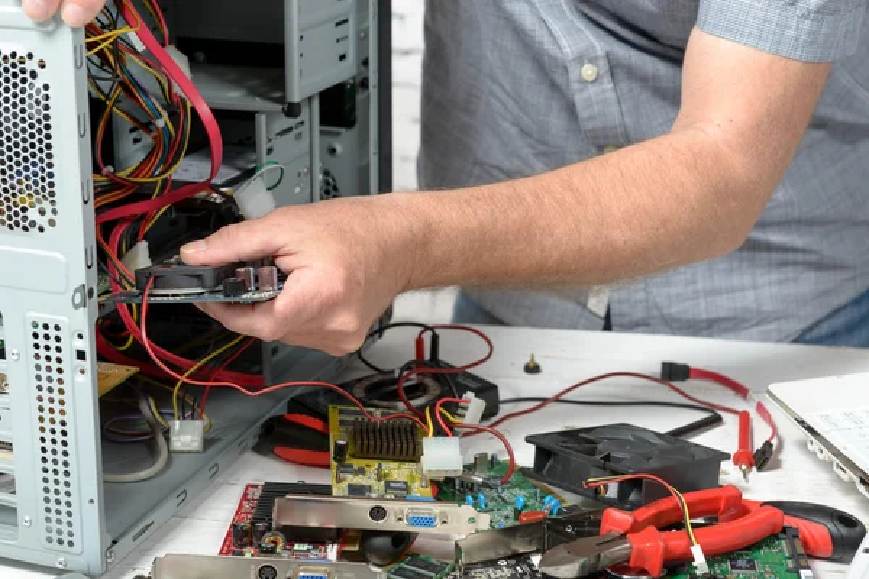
how long the electronic component at (377,514) in real life 116 mm.
Teleop here, how wide is the electronic component at (377,514) so I can set the jaws? 16 mm.
Please tell me the depth of the electronic component at (377,514) as seen from the camera. 984 mm.
